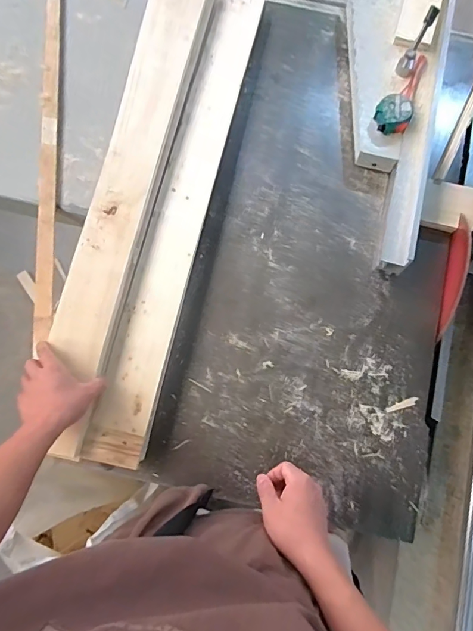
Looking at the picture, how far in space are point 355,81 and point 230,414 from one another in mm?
671

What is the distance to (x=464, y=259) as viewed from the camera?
0.75 meters

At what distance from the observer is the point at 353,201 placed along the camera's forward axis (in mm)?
837

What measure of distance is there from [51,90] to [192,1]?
1.007 ft

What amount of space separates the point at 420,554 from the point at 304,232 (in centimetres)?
67.0

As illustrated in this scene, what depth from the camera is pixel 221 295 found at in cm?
78.5

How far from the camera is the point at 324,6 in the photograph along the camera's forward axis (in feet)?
3.10

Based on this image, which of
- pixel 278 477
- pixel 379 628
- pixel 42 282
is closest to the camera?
pixel 379 628

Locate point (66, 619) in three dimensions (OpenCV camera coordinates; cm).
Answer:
(-11.4, 20.3, 27.8)

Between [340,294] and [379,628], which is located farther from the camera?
[340,294]

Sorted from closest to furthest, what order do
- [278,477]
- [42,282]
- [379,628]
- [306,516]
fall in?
1. [379,628]
2. [306,516]
3. [278,477]
4. [42,282]

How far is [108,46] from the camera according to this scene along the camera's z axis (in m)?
0.88

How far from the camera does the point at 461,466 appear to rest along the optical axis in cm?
85.5

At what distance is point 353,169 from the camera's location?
853 millimetres

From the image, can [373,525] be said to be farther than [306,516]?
Yes

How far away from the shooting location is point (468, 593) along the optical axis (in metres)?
0.71

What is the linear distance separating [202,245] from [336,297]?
0.27m

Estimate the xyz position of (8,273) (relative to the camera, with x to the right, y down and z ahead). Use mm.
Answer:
(-740, -131, 1447)

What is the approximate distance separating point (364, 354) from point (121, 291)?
433mm

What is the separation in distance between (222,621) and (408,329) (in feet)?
2.00

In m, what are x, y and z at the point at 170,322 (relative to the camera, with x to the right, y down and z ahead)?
(-0.109, 0.014, 0.724)

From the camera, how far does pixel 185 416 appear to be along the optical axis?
717mm

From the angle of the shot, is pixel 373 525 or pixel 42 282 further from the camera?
pixel 42 282
